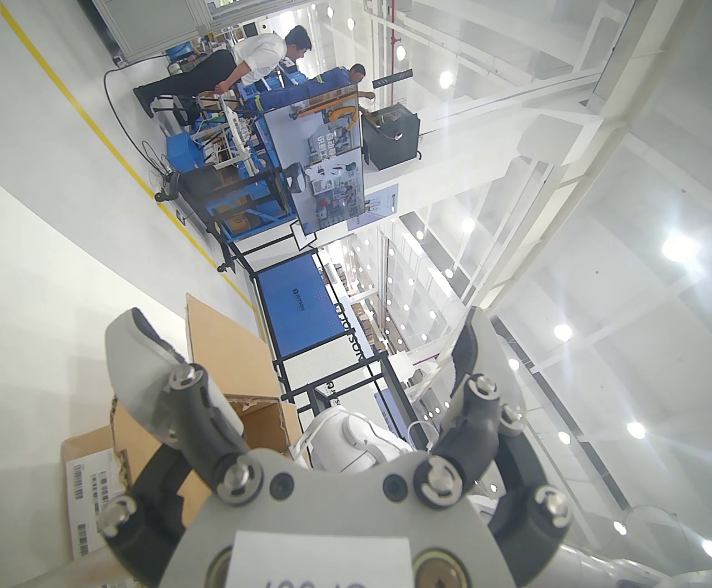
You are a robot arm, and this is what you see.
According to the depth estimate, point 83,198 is 4ft from the camera.
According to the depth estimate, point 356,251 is 24ft from the camera.
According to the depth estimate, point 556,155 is 13ft from the camera.
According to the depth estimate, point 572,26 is 14ft from the camera.
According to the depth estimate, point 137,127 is 7ft from the camera.
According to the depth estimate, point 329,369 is 11ft from the camera.
